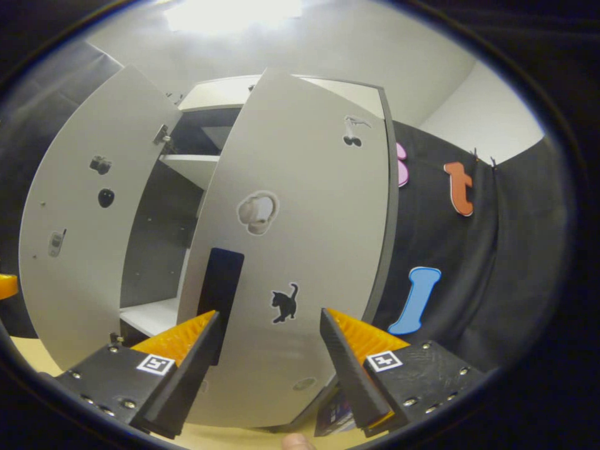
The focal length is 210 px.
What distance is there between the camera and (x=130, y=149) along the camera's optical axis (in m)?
0.258

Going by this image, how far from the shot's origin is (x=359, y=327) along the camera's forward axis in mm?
114

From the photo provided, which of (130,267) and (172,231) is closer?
(130,267)

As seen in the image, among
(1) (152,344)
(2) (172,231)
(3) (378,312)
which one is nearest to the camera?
(1) (152,344)

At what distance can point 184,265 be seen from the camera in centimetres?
55.8

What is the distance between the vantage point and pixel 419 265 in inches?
23.96

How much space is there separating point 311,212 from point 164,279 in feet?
1.708

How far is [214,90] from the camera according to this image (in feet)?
1.194

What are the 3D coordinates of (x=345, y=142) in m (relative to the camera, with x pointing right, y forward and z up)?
(0.068, 0.255, 0.129)

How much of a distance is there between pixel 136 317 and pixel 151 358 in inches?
17.85

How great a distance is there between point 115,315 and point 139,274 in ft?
0.468

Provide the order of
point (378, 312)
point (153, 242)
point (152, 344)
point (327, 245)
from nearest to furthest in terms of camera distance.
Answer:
point (152, 344), point (327, 245), point (153, 242), point (378, 312)

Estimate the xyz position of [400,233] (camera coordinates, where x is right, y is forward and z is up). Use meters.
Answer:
(0.345, 0.628, -0.030)

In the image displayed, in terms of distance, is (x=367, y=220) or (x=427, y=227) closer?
(x=367, y=220)

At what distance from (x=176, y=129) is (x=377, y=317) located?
0.870 metres

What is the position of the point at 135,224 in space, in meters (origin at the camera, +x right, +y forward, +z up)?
(-0.358, 0.332, 0.003)

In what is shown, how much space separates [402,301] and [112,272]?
2.762 ft

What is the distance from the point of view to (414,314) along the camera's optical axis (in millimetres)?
585

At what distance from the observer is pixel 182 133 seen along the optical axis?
39.4 centimetres

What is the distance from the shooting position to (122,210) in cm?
28.2

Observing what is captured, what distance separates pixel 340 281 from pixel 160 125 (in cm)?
48.2

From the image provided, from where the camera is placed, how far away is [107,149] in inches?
7.97

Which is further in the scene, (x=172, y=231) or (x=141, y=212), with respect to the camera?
(x=172, y=231)
